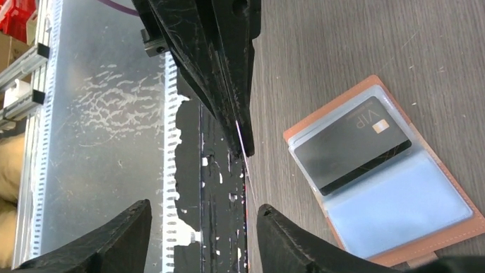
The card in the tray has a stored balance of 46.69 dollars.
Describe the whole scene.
A dark card marked VIP lies in a shallow tray with a wooden rim and a pale interior, on a grey wood-grain surface. Black mechanical hardware reaches in from the top, and two black gripper fingers show at the bottom edge. On the left are a scuffed grey panel, metal rails and some red and cardboard-coloured items.
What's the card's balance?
46.69 dollars
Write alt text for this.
A robot's wrist view of a dark VIP card in a wood-rimmed tray, with black robotic hardware nearby.
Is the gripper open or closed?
The gripper is open, with its two black fingers apart.
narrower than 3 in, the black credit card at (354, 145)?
yep
